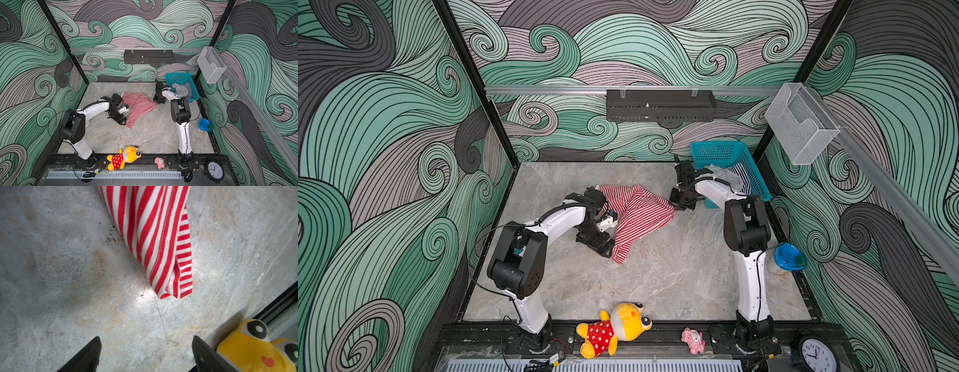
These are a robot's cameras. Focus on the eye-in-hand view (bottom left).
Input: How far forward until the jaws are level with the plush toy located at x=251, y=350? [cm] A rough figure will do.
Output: 4 centimeters
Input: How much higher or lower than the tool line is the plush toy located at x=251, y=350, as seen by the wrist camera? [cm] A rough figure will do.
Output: 8 centimeters down
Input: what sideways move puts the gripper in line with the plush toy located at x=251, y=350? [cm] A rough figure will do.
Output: 17 centimeters to the right
